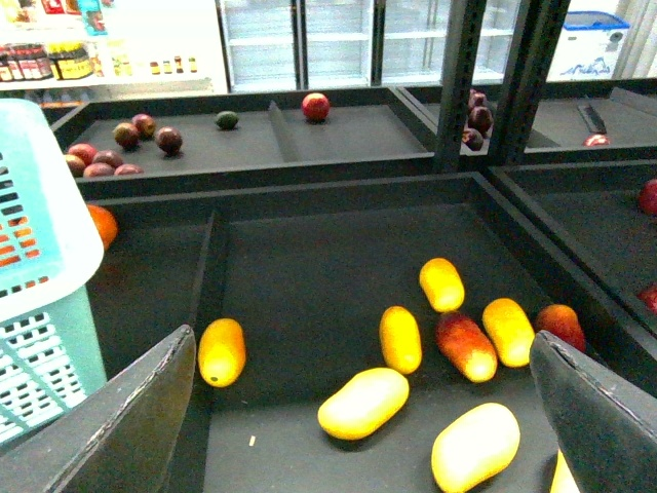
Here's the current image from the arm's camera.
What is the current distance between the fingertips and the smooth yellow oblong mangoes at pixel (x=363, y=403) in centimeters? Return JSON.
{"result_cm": 42.9}
